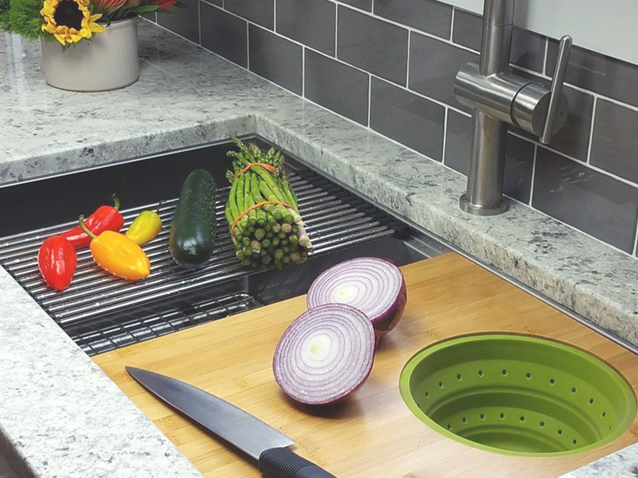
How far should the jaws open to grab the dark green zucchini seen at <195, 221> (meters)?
About 0.045 m, judging by the image.
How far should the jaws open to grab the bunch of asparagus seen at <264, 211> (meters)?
About 0.074 m, judging by the image.
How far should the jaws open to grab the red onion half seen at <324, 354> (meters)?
About 0.098 m, judging by the image.
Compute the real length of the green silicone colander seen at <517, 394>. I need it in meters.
My estimate is 0.225 m.
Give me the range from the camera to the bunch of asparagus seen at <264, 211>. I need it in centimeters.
Close to 166.8 cm.
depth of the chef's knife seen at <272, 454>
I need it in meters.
The camera is 1.324 m from the chef's knife seen at <272, 454>.
